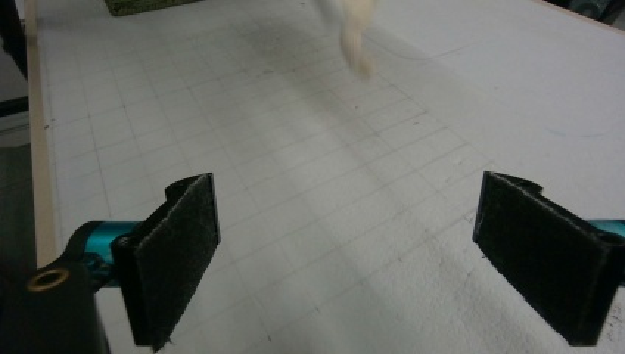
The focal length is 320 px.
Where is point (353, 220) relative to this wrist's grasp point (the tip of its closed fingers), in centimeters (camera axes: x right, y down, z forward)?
(1.3, 1.7, 6.2)

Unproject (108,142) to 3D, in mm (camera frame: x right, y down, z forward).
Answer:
(-135, -23, 211)

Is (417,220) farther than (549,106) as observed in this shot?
No

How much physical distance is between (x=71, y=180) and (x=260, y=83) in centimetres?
14.5

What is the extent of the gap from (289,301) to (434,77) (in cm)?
21.4

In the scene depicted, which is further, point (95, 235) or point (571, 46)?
point (571, 46)

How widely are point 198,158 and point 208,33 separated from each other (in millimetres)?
171

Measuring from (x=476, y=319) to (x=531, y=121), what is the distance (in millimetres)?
160

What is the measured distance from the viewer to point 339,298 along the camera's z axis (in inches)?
5.76

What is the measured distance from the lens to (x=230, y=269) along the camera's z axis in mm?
155

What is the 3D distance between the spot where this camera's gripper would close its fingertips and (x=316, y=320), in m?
0.063

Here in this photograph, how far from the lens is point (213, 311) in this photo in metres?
0.141

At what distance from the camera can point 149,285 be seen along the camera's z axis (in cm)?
6.4

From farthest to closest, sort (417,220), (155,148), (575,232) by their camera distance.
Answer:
(155,148), (417,220), (575,232)

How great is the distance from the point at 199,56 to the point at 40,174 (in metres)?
0.153

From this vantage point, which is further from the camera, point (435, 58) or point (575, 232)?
point (435, 58)

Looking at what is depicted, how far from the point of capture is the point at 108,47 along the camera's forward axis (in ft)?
0.957

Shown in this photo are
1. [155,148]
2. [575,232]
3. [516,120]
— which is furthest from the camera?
[516,120]

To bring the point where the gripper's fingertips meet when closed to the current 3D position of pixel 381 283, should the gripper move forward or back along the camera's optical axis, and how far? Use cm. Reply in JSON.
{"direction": "forward", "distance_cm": 3.9}

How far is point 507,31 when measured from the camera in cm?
32.2

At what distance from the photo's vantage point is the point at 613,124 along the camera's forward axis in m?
0.228

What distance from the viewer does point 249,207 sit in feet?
0.586

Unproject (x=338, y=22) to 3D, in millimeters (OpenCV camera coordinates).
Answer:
(27, -158, 329)

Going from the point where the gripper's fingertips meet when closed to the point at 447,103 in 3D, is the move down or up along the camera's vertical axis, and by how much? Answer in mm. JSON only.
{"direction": "up", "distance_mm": 61}

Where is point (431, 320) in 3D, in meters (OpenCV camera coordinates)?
(0.052, 0.064, 0.140)

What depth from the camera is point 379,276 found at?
0.154 m

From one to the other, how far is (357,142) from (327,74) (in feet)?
0.268
